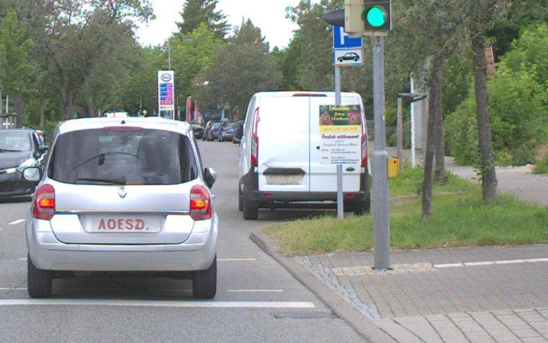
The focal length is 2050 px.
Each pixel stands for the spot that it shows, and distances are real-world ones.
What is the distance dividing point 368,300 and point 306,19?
54.3 m

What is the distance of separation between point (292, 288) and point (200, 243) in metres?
3.00

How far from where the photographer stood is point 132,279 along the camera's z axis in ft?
55.4

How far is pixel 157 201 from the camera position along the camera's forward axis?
16.9 meters

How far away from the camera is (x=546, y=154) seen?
53306 mm

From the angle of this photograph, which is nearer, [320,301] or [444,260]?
[320,301]

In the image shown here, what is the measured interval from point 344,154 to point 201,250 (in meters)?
12.3

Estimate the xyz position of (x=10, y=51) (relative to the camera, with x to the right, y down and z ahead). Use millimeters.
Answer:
(-8749, -3942, 67827)

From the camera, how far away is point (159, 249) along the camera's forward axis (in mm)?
16837

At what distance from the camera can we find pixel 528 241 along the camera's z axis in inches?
904

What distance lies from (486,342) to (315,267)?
762 centimetres

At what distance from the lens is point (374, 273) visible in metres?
20.8

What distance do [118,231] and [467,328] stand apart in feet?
10.6

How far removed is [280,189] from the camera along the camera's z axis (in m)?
31.0

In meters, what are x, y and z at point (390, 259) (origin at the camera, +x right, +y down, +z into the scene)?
(1.27, 0.96, 22.57)

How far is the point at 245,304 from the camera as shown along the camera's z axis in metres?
17.9

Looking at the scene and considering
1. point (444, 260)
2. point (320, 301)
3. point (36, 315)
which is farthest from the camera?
point (444, 260)

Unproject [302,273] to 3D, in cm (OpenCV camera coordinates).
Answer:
(29, 104, 2136)

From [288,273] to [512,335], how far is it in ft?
22.4

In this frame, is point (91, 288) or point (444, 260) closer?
point (91, 288)

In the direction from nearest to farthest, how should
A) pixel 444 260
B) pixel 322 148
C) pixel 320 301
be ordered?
pixel 320 301 < pixel 444 260 < pixel 322 148

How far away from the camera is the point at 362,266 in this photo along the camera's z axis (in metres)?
21.8

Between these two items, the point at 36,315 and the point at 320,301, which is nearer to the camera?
the point at 36,315
